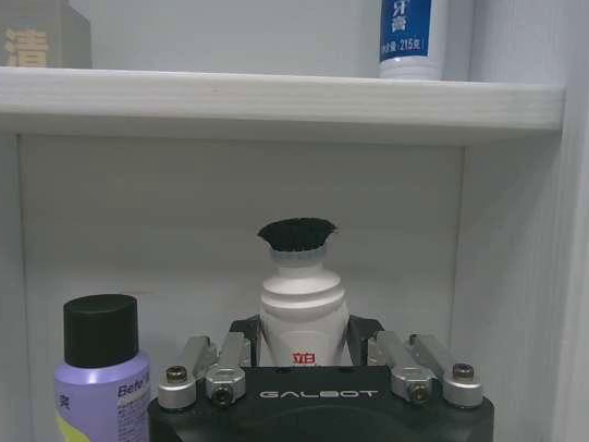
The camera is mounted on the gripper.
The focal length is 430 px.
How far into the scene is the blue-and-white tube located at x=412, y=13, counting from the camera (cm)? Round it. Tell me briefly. It's roughly 22 cm from the lens.
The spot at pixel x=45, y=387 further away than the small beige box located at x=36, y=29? yes
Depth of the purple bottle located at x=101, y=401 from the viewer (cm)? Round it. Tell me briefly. Somewhere near 19 cm.
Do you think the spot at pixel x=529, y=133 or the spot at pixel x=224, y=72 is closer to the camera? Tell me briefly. The closer one is the spot at pixel x=529, y=133.
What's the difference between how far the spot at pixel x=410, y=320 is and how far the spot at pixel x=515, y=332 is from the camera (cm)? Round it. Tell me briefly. by 8 cm
